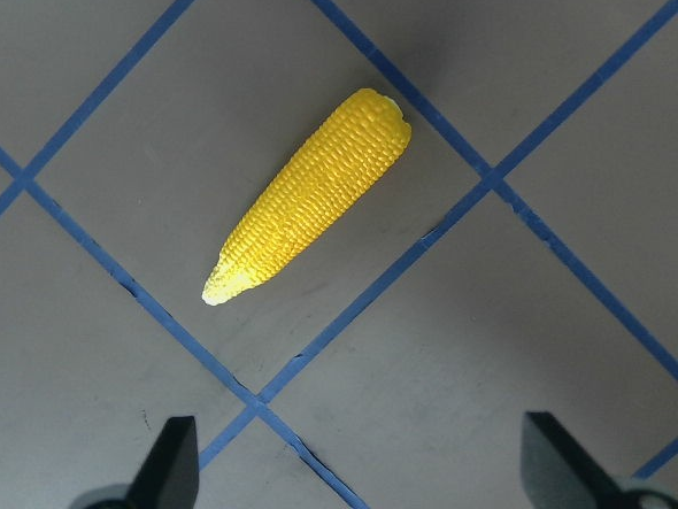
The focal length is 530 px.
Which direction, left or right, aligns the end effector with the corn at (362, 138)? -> Right, as far as I can tell.
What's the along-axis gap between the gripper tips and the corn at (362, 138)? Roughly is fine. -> The corn at (362, 138): 18 cm.
